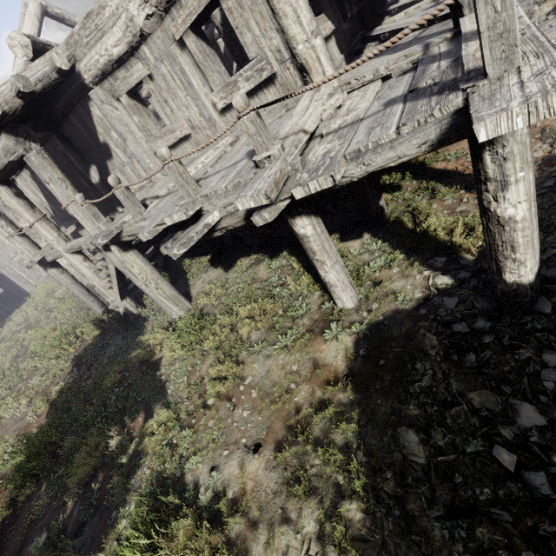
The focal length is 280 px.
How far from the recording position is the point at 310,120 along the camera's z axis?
3717mm

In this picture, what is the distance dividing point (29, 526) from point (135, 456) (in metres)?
2.55

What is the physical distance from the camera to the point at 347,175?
2941mm

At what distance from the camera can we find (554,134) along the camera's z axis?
484 centimetres

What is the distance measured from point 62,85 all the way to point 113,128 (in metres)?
1.37

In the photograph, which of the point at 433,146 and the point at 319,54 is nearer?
the point at 433,146

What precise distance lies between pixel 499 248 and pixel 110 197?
379 inches

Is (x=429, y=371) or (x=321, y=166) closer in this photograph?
(x=321, y=166)

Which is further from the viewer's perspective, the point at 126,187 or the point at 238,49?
the point at 238,49

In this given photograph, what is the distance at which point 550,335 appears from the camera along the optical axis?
9.74 feet

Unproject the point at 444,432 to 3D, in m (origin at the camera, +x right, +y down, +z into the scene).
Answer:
(1.74, 1.61, 2.90)

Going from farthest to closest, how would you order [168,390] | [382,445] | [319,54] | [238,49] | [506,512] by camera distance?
[238,49], [168,390], [319,54], [382,445], [506,512]

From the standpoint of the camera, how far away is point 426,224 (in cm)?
480

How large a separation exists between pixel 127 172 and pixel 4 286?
2475 cm

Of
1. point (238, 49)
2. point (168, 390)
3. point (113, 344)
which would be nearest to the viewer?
point (168, 390)

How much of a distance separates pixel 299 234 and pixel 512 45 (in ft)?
8.63

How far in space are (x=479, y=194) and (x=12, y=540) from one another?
929cm

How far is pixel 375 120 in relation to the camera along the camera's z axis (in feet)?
9.98

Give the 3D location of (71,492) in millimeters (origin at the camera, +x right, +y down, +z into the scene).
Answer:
(-3772, 3915, 5082)

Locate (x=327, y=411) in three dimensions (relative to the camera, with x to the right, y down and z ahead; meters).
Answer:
(0.65, 1.73, 3.60)

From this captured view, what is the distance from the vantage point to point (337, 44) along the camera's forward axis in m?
5.55

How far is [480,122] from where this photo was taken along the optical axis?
69.8 inches

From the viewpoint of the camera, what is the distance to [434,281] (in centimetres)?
414
